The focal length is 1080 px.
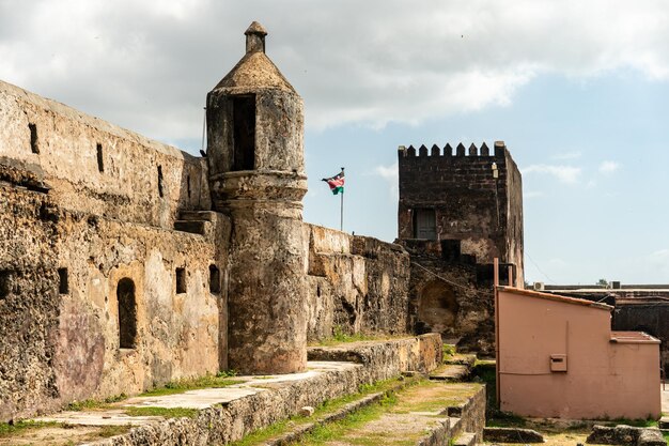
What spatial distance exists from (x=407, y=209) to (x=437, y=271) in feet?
27.2

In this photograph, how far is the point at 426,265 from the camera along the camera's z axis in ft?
86.2

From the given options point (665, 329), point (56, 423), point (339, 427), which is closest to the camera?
point (56, 423)

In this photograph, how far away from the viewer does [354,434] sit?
11289 millimetres

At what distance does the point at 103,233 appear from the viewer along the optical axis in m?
9.45

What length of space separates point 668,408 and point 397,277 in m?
6.40

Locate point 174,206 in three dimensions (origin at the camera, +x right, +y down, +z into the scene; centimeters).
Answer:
(-174, -17, 1180)

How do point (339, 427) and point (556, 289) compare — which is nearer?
point (339, 427)

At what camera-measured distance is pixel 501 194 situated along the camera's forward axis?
33.2 metres

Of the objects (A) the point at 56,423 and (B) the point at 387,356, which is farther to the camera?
(B) the point at 387,356

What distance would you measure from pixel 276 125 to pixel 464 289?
14608 mm

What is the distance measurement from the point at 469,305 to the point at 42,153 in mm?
18186

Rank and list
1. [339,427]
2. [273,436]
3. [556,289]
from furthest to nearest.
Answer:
[556,289] → [339,427] → [273,436]

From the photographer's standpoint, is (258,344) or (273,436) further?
(258,344)

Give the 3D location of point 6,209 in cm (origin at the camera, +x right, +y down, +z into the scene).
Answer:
(-238, -10, 788)

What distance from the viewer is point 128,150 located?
10742 mm

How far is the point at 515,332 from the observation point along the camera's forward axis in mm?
21234

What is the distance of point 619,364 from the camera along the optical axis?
20734 mm

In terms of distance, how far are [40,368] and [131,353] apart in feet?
5.54

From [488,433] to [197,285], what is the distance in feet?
27.3

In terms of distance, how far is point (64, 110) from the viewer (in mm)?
9617

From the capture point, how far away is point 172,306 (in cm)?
1094

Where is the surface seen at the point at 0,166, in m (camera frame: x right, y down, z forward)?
(-2.50, -0.42, 8.11)
